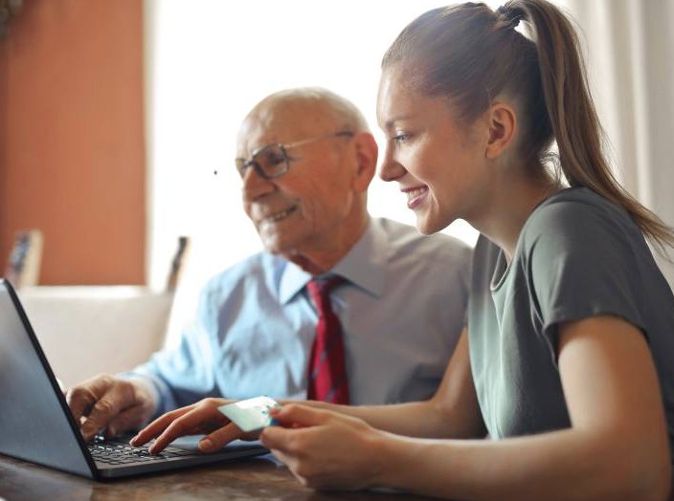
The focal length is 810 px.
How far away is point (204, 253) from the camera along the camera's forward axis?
2.98 m

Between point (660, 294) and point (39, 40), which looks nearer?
point (660, 294)

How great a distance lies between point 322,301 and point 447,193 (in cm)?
69

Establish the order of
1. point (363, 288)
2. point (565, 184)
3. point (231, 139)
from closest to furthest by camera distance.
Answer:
point (565, 184) → point (363, 288) → point (231, 139)

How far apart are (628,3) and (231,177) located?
1.08 meters

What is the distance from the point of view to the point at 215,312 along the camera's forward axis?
191 cm

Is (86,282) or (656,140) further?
(86,282)

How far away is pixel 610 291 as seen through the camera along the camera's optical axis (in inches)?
34.4

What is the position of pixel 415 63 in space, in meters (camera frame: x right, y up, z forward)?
(0.11, 0.26, 1.12)

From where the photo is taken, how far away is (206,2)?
310 cm

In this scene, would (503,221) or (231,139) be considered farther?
(231,139)

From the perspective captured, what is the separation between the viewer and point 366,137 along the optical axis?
1860mm

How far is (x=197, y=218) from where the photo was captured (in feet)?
10.1

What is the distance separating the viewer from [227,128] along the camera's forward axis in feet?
9.91

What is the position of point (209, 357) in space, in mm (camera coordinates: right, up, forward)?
(-296, -247, 1879)

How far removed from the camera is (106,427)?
4.63 ft

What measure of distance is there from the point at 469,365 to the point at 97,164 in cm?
262

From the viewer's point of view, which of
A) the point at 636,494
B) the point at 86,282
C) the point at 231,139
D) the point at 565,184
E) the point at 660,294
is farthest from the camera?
the point at 86,282

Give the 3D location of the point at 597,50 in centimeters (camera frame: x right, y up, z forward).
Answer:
(66, 51, 205)

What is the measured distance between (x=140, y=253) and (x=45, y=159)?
0.77 m

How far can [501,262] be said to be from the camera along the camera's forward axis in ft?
4.10

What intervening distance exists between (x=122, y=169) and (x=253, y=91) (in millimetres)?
849

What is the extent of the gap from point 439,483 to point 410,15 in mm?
1940
